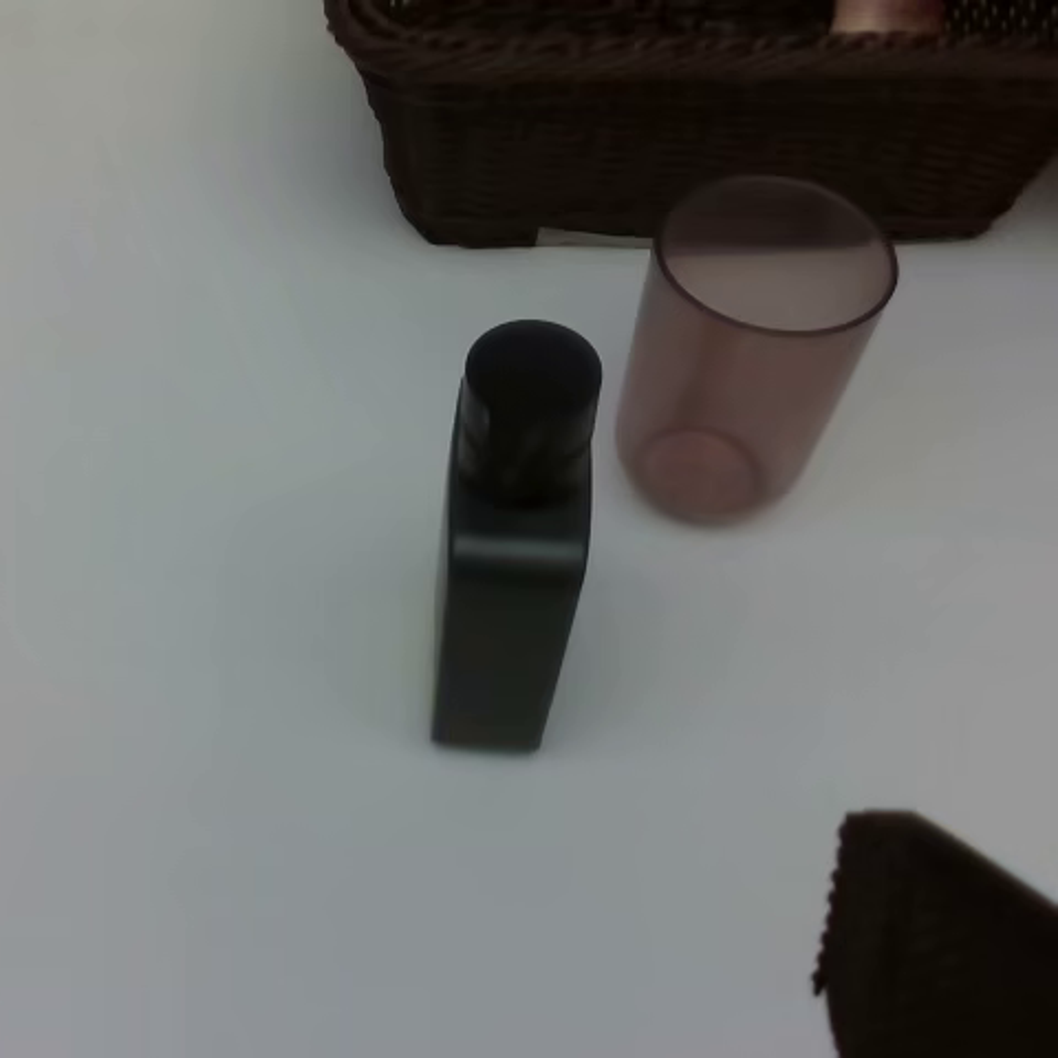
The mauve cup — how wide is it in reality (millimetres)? 62 millimetres.
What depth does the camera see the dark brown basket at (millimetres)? 445 millimetres.
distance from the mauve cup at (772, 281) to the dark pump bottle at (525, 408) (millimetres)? 143 millimetres.
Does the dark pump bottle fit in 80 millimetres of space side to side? Yes.
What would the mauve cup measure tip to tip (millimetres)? 107 millimetres.
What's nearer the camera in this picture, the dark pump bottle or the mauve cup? The dark pump bottle.
